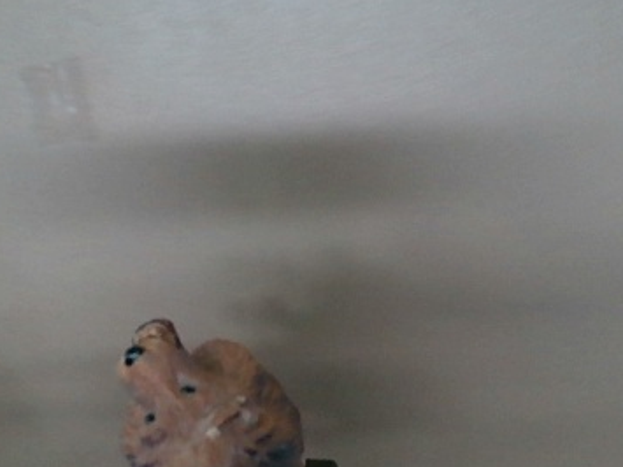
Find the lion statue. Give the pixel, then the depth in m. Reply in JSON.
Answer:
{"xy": [211, 448], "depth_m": 0.121}

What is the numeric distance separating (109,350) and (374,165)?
4.91 inches

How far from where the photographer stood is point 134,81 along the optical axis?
0.24 meters

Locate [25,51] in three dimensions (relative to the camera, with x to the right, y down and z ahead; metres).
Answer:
(-0.102, -0.064, 0.237)

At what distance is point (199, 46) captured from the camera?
238mm

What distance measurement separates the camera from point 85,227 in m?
0.25

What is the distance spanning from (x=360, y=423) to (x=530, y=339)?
0.07 m

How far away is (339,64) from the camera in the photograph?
241 millimetres

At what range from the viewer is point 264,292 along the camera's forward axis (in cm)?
25.9

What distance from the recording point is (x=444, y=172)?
0.25 meters

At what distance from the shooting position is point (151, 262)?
0.26 meters

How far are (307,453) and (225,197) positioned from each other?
11.0 cm

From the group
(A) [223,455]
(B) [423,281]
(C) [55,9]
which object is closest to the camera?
(A) [223,455]

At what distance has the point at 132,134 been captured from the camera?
244 millimetres

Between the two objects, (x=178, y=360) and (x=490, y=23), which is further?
(x=490, y=23)

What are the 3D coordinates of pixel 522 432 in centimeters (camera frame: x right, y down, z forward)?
(8.4, 8.0, 27.5)

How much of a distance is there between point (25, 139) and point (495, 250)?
17.8 cm
